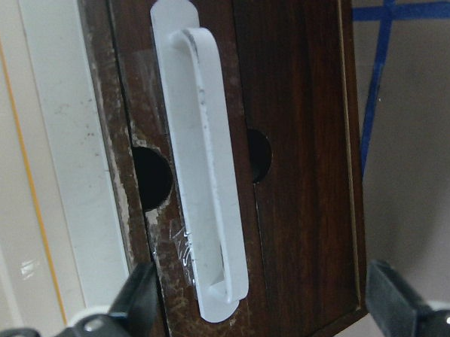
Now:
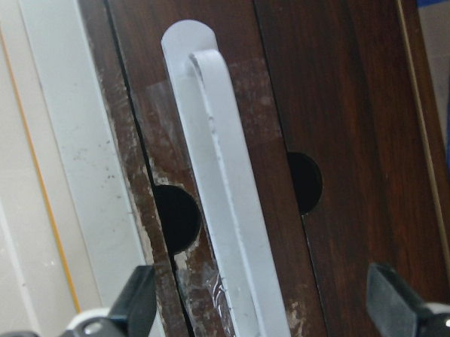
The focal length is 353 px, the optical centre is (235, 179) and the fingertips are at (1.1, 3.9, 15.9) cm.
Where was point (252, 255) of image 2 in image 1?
[225, 211]
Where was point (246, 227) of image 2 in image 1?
[222, 188]
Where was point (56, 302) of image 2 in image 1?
[28, 253]
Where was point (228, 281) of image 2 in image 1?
[193, 236]
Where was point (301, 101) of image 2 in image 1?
[261, 85]
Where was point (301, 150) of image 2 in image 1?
[257, 128]
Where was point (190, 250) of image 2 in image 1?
[161, 207]
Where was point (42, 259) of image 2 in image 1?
[16, 211]
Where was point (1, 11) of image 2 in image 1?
out of view
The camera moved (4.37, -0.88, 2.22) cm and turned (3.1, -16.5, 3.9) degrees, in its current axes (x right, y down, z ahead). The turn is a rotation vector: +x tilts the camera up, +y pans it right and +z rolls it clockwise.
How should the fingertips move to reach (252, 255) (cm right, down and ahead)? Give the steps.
In image 1: (225, 211)
Lens distortion: small
With the camera's turn undone = (225, 211) rotated by (-3.1, 16.5, -3.9) degrees = (332, 229)
Shift in x = 332 − 252 = 80 px
Pixels from centre = 332 − 235 = 97 px
Depth = (focal length × move right − pixels from centre × move ahead) ÷ shift = (353 × 4.37 − 97 × 2.22) ÷ 80 = (1542.61 − 215.34) ÷ 80 = 1327.27 ÷ 80 = 16.6 cm
Right of the camera = (x − centre x) × depth ÷ focal length = (252 − 235) × 16.6 ÷ 353 = 0.8 cm
Down from the camera = (y − centre y) × depth ÷ focal length = (255 − 179) × 16.6 ÷ 353 = 3.6 cm
From the fingertips = (right, down, depth) − fingertips = (0.8, 3.6, 16.6) − (1.1, 3.9, 15.9) = (-0.3, -0.3, 0.7) cm
Is that point where the fingertips would close? maybe
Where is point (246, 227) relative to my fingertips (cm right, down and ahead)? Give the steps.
In image 1: (222, 188)
Lens distortion: small
With the camera's turn undone = (222, 188) rotated by (-3.1, 16.5, -3.9) degrees = (327, 205)
Shift in x = 327 − 246 = 81 px
Pixels from centre = 327 − 235 = 92 px
Depth = (focal length × move right − pixels from centre × move ahead) ÷ shift = (353 × 4.37 − 92 × 2.22) ÷ 81 = (1542.61 − 204.24) ÷ 81 = 1338.37 ÷ 81 = 16.5 cm
Right of the camera = (x − centre x) × depth ÷ focal length = (246 − 235) × 16.5 ÷ 353 = 0.5 cm
Down from the camera = (y − centre y) × depth ÷ focal length = (227 − 179) × 16.5 ÷ 353 = 2.2 cm
From the fingertips = (right, down, depth) − fingertips = (0.5, 2.2, 16.5) − (1.1, 3.9, 15.9) = (-0.6, -1.7, 0.6) cm
Is that point where the fingertips would close? maybe
